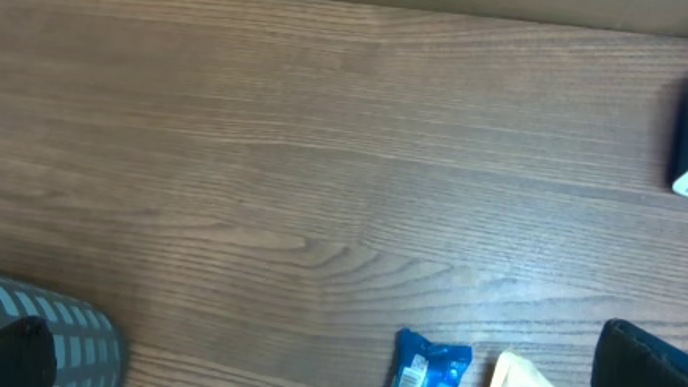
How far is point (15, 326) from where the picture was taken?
0.265 feet

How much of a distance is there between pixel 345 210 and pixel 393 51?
17.3 cm

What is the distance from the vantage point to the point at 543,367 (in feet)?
1.436

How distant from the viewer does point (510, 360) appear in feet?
1.331

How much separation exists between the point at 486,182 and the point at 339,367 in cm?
21.1

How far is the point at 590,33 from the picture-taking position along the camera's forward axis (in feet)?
1.672

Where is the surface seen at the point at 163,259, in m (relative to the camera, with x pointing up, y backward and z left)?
(-0.063, -0.484, 0.172)

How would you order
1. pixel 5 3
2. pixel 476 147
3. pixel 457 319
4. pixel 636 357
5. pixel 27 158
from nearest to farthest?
1. pixel 636 357
2. pixel 457 319
3. pixel 476 147
4. pixel 27 158
5. pixel 5 3

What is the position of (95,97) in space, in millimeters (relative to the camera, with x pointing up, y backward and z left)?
(104, -536, 268)

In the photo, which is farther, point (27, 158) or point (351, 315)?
point (27, 158)

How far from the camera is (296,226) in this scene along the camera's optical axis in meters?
0.483

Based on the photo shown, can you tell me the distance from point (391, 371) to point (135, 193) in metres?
0.297

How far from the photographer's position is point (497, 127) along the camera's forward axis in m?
0.493

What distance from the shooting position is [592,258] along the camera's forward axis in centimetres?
45.7

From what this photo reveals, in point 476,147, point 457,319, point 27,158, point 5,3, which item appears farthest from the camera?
point 5,3

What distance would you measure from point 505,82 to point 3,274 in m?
0.528

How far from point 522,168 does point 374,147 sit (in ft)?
0.454

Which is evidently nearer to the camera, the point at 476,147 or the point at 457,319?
the point at 457,319

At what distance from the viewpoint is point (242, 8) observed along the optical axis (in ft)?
1.806

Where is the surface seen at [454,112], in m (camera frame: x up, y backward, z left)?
(0.079, -0.500, -0.107)

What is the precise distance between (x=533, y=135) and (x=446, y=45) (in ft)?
0.409

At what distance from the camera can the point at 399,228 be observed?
47.6cm

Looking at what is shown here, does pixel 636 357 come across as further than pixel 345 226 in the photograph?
No
